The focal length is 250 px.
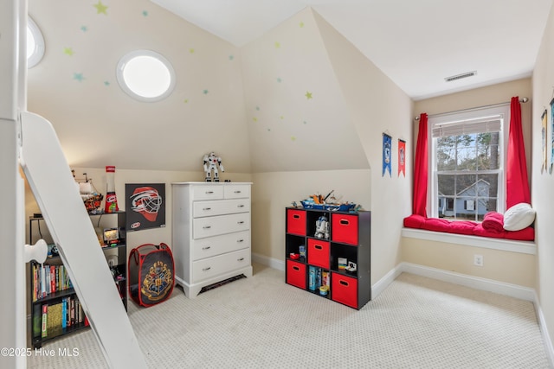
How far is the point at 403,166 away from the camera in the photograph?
3.46 metres

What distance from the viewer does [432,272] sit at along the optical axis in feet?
10.4

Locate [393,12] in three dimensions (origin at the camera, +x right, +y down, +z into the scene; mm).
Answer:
(862, -1275, 1849)

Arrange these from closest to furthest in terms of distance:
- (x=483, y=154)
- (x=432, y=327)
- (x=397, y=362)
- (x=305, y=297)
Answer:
(x=397, y=362)
(x=432, y=327)
(x=305, y=297)
(x=483, y=154)

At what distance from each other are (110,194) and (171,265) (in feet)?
3.02

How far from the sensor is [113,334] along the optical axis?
64cm

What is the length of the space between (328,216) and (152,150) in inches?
79.3

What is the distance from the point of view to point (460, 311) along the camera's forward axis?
2.38m

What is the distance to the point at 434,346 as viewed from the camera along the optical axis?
1882 millimetres

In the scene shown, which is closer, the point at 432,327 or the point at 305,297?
the point at 432,327

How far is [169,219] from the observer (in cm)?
294

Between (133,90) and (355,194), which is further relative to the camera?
(355,194)

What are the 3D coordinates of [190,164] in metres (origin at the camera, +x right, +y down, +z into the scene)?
(-1.05, -0.24, 3.05)

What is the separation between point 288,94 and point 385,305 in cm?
233

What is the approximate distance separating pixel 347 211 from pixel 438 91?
2.25 meters

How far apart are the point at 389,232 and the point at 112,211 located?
297 centimetres

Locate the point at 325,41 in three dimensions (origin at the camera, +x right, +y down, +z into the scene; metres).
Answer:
(0.40, -1.17, 2.03)

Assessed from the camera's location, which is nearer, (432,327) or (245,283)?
(432,327)

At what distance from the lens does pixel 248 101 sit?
288 centimetres

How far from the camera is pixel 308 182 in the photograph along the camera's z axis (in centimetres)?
317

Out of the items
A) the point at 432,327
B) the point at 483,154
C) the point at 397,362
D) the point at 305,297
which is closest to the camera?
the point at 397,362

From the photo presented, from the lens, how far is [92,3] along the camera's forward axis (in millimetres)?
1656

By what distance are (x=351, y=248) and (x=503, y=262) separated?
1.66 meters
